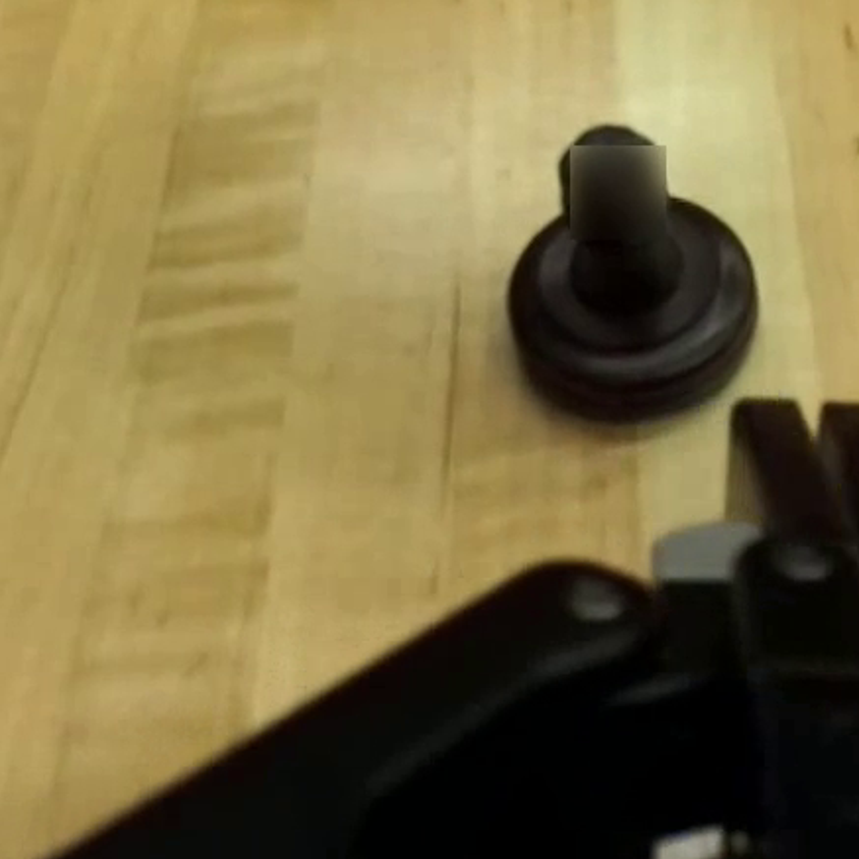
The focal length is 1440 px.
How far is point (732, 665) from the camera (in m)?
0.12
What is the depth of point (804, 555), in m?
0.13
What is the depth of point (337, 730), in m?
0.10
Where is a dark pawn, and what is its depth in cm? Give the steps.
Pixel: (631, 289)
Opposite edges: (532, 242), (752, 337)
Span in pixels = sqrt((752 - 532)**2 + (337 - 242)**2) = 240 px
Physical span ~ 3.5 cm
Distance = focal length * physical span / span in pixels = 1440 * 3.5 / 240 = 21.0 cm
